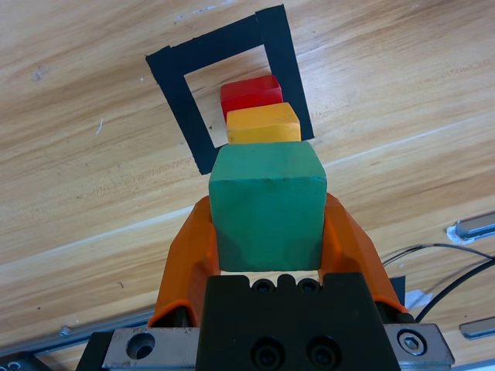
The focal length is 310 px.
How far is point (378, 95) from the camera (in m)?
0.24
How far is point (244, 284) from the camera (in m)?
0.08
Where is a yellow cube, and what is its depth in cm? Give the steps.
Pixel: (274, 123)
Endpoints: (226, 125), (298, 121)
Size in pixels = √((298 − 226)² + (125 − 121)²) = 72 px
Physical size ≈ 4.0 cm
Distance = focal length × physical size / size in pixels = 310 × 4.0 / 72 = 17.2 cm
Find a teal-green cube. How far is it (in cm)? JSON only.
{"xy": [267, 185], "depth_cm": 11.1}
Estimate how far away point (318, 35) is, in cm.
21.5
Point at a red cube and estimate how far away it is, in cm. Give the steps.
Pixel: (261, 90)
Endpoints: (221, 102), (279, 86)
Size in pixels = √((279 − 221)² + (102 − 86)²) = 60 px
Physical size ≈ 3.9 cm
Distance = focal length × physical size / size in pixels = 310 × 3.9 / 60 = 20.1 cm
